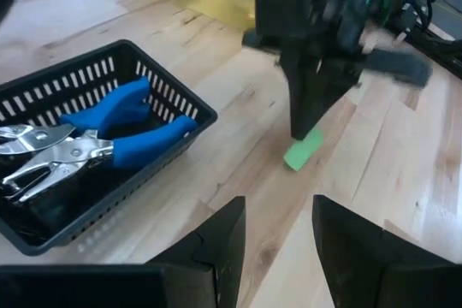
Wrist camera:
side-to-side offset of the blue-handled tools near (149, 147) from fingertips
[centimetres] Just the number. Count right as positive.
-9.2

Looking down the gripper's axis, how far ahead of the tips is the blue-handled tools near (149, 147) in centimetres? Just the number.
10.3

